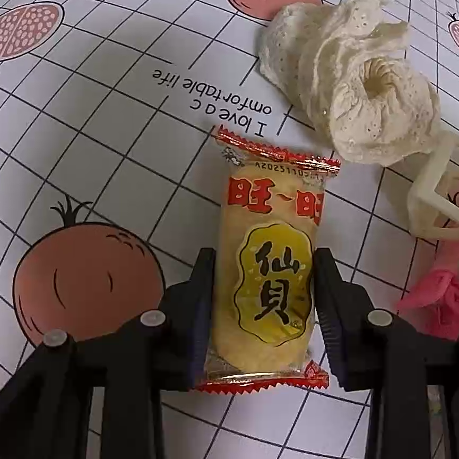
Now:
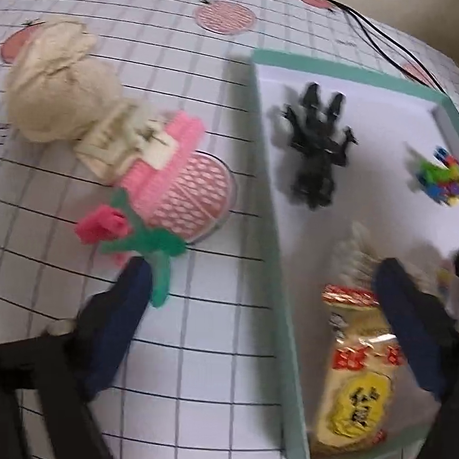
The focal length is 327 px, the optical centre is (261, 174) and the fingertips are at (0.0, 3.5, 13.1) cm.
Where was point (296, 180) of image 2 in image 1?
out of view
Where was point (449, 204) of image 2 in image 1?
out of view
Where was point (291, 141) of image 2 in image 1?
out of view
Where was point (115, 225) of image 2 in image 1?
[453, 301]
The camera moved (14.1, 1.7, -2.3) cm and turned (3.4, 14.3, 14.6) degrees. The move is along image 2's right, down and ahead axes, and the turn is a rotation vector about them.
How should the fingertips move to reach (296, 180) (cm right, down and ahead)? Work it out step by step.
In image 1: out of view, so can't triangulate
Estimated depth ≈ 20.9 cm
Right of the camera = (x − centre x) × depth ÷ focal length = (296 − 261) × 20.9 ÷ 327 = 2.2 cm
Down from the camera = (y − centre y) × depth ÷ focal length = (180 − 174) × 20.9 ÷ 327 = 0.4 cm
Offset = (right, down, depth) − fingertips = (2.2, 0.4, 20.9) − (0.0, 3.5, 13.1) = (2.2, -3.1, 7.8) cm
Between the fingers? no
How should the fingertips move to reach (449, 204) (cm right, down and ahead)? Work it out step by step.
In image 1: out of view, so can't triangulate
Estimated depth ≈ 24.8 cm
Right of the camera ≈ 16.2 cm
Down from the camera ≈ 2.5 cm
Offset = (right, down, depth) − fingertips = (16.2, 2.5, 24.8) − (0.0, 3.5, 13.1) = (16.2, -1.0, 11.7) cm
Between the fingers? no
